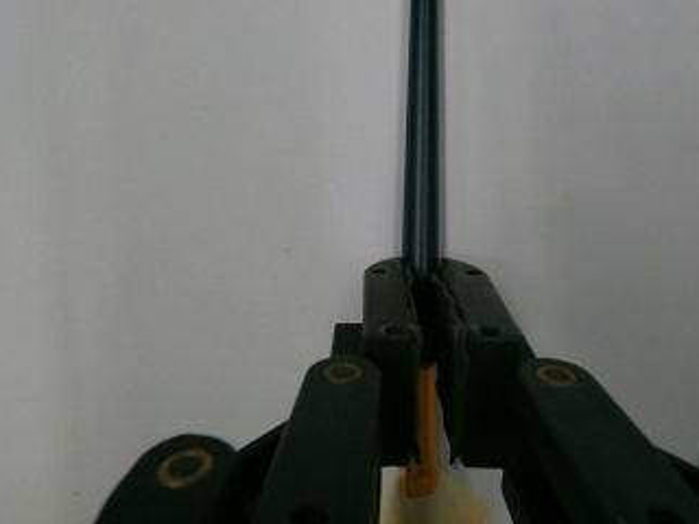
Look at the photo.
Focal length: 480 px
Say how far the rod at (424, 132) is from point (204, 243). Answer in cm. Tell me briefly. Looks like 5.8 centimeters.
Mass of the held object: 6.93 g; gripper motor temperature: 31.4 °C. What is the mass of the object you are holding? The object I'm holding has a mass of 6.93 g.
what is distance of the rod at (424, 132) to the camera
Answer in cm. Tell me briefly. About 10.1 centimeters from the camera.
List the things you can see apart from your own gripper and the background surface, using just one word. Rod
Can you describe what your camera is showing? A black two-jawed gripper holds a long, dark, thin rod with an orange part at its near end, against a plain pale grey surface.
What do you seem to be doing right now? I seem to be gripping a long, thin object between my gripper's jaws.
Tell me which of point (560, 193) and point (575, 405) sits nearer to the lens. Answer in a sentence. Point (575, 405) is in front.
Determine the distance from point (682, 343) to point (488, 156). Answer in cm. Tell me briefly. roughly 6.1 centimeters
